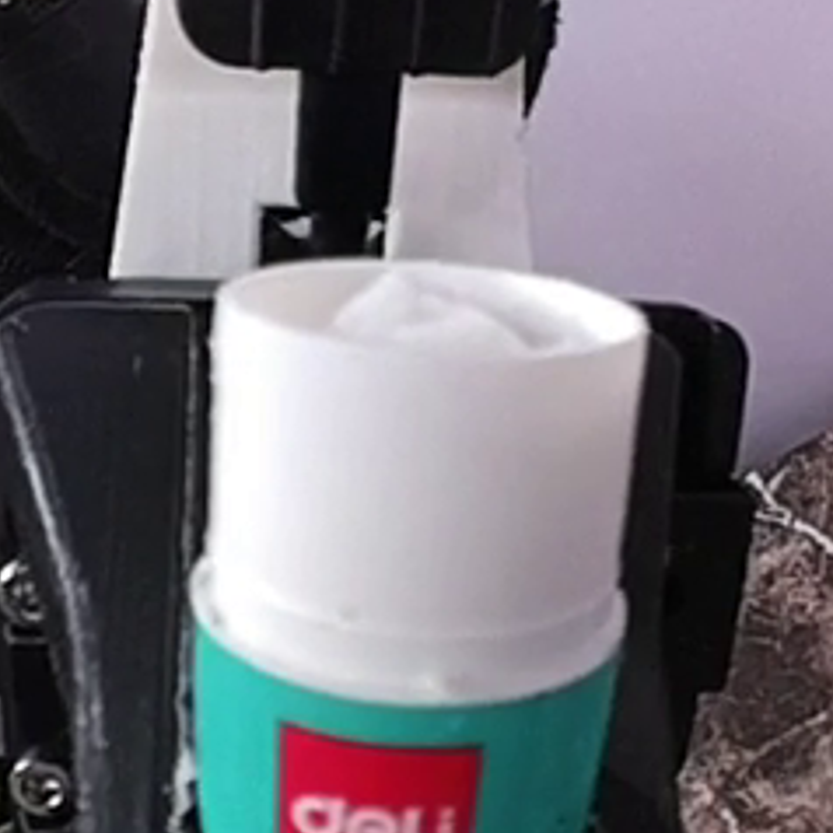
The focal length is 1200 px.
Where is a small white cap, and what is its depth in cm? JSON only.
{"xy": [421, 418], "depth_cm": 5.3}
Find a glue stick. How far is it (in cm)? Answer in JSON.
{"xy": [404, 593], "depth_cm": 5.5}
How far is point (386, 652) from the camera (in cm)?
5.6
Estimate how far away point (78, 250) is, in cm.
19.2
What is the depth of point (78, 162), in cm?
18.5
